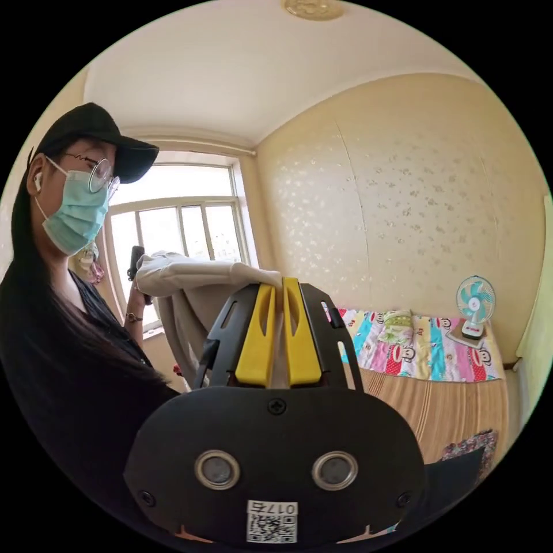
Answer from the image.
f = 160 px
<question>How do pixel x=416, y=261 and pixel x=295, y=174 compare, which is closer to the camera? Tell me briefly.</question>
<answer>Going with pixel x=416, y=261.</answer>
<question>Pixel x=362, y=253 vs pixel x=298, y=258: is the first one farther from the camera?</question>
<answer>No</answer>
<question>Pixel x=416, y=261 is how far from pixel x=298, y=258? Tell me briefly.</question>
<answer>About 138 centimetres.</answer>
<question>Say the depth of pixel x=281, y=216. Tell me briefly.</question>
<answer>Roughly 209 centimetres.</answer>
<question>How far into the scene is pixel x=366, y=272, counting from the camera? Answer in a sentence.</question>
<answer>I'd say 151 centimetres.</answer>
<question>Estimate the camera's range to pixel x=331, y=239. Tell me briefly.</question>
<answer>169 centimetres.</answer>
<question>Work out how far pixel x=295, y=174 is from pixel x=281, y=216. Answer in a sentence.</question>
<answer>It's about 59 centimetres.</answer>
